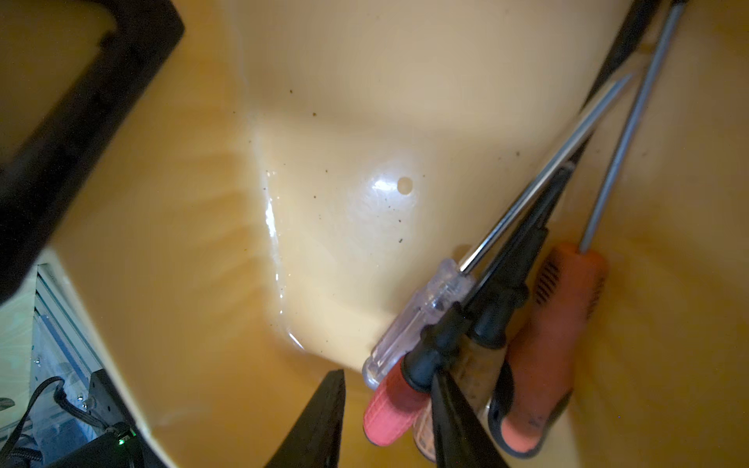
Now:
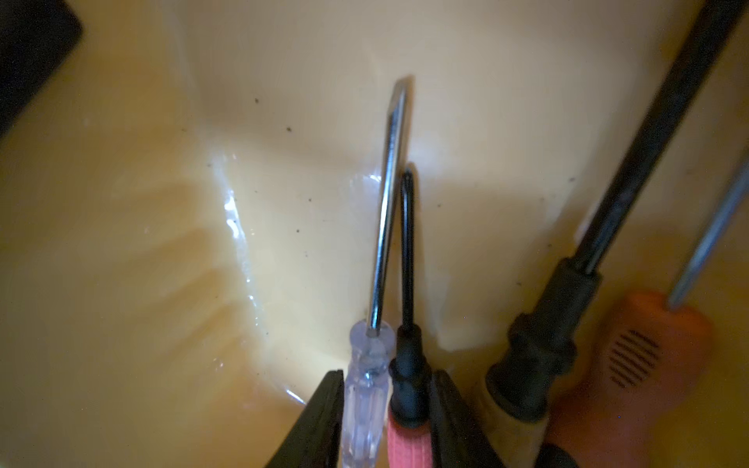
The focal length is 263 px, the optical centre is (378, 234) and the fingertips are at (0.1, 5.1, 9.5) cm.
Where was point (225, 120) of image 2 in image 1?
[266, 105]
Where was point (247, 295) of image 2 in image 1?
[268, 252]
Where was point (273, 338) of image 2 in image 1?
[287, 293]
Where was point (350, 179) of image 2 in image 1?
[361, 149]
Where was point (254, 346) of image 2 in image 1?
[270, 299]
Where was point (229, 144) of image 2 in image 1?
[267, 125]
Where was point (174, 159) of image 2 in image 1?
[224, 134]
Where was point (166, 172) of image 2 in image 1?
[217, 143]
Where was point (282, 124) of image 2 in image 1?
[310, 109]
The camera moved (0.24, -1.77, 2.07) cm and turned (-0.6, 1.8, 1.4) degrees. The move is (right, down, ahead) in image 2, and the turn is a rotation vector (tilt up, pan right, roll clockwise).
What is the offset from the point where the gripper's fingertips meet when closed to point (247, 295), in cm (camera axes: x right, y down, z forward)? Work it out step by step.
Match in image 1: (268, 252)
Lens distortion: small
Corrected for the turn = (268, 252) rotated by (0.6, -1.8, -1.4) degrees = (259, 252)
Shift in y = 252 - 295 = -43 px
Pixels from centre = 252 - 234 = 18 px
Depth = (focal length * move down - pixels from centre * move ahead) / shift = (263 * (-1.77) - 18 * 2.07) / (-43) = (-465.51 - 37.26) / (-43) = -502.77 / (-43) = 11.7 cm
Right of the camera: about -5.8 cm
Down from the camera: about 2.5 cm
From the fingertips = (right, down, depth) - fingertips = (-5.8, 2.5, 11.7) - (0.1, 5.1, 9.5) = (-5.9, -2.6, 2.2) cm
Is that point where the fingertips would close? no
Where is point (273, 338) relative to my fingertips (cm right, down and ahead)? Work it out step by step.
Match in image 1: (287, 293)
Lens distortion: small
Corrected for the turn = (287, 293) rotated by (0.6, -1.8, -1.4) degrees = (279, 293)
Shift in y = 293 - 338 = -45 px
Pixels from centre = 293 - 234 = 59 px
Depth = (focal length * move down - pixels from centre * move ahead) / shift = (263 * (-1.77) - 59 * 2.07) / (-45) = (-465.51 - 122.13) / (-45) = -587.64 / (-45) = 13.1 cm
Right of the camera: about -5.2 cm
Down from the camera: about 4.8 cm
From the fingertips = (right, down, depth) - fingertips = (-5.2, 4.8, 13.1) - (0.1, 5.1, 9.5) = (-5.3, -0.3, 3.6) cm
Is that point where the fingertips would close? no
